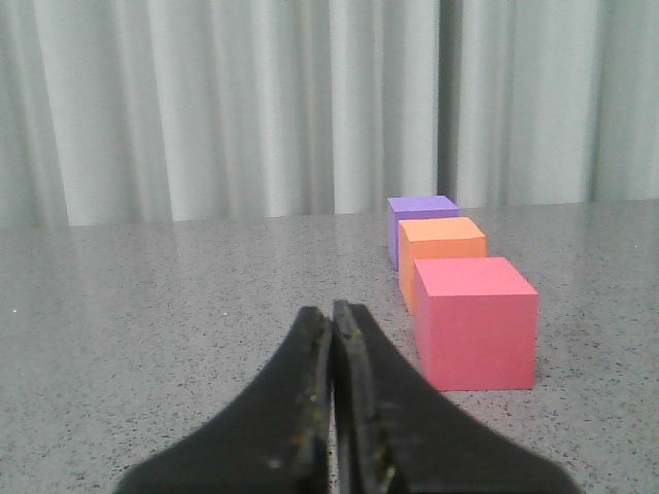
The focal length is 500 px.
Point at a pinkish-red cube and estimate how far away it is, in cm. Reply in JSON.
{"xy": [477, 306], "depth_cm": 28.3}
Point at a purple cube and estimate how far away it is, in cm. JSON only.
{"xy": [422, 206], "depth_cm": 49.2}
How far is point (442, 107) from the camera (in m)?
0.717
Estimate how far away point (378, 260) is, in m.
0.522
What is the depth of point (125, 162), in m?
0.729
